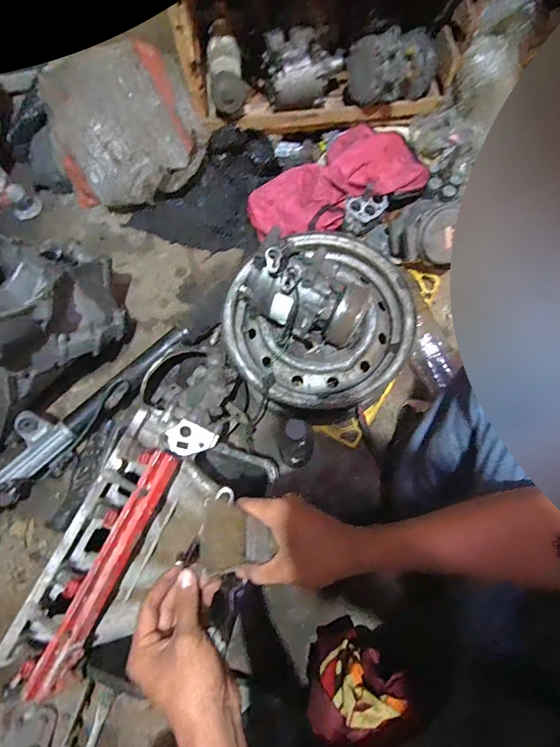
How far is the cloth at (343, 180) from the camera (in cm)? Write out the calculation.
Edges: (250, 223), (411, 148)
Actual span ≈ 38.8 cm
Apparent span = √((411 − 250)² + (223 − 148)²) = 178 px
Focal length ≈ 380 px
Distance = focal length × actual span / apparent span = 380 × 38.8 / 178 = 82.8 cm
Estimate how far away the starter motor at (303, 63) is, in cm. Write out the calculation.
Edges: (301, 26), (301, 109)
Actual span ≈ 18.2 cm
Apparent span = 109 − 26 = 83 px
Distance = focal length × actual span / apparent span = 380 × 18.2 / 83 = 83.3 cm
